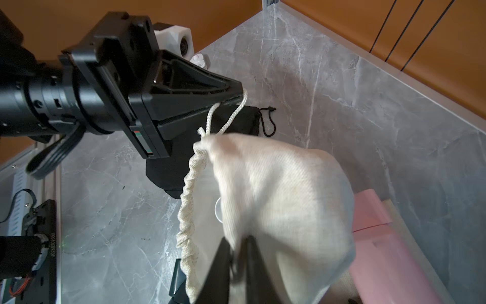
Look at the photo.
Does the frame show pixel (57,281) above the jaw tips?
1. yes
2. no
2.
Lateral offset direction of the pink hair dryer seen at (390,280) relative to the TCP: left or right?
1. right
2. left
1.
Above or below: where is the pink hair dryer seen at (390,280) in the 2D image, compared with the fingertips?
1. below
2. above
1.
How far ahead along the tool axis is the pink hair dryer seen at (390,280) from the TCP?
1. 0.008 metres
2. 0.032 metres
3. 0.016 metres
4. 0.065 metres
2.
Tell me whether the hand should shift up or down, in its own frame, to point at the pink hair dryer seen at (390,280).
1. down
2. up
1.
